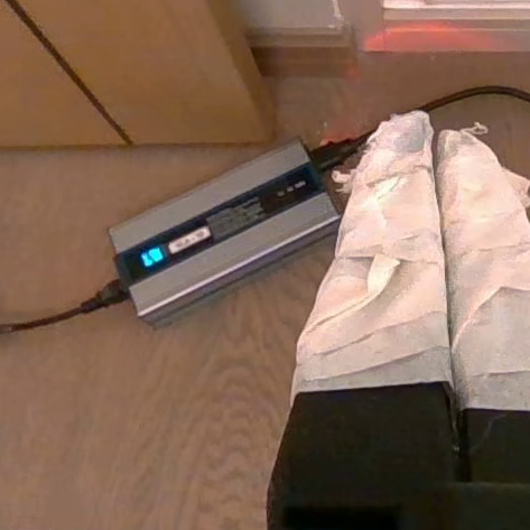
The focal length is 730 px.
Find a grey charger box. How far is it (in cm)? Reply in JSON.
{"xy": [258, 213], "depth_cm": 75.5}
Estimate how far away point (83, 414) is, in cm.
74.0
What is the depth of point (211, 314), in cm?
77.0
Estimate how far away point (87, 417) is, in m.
0.737
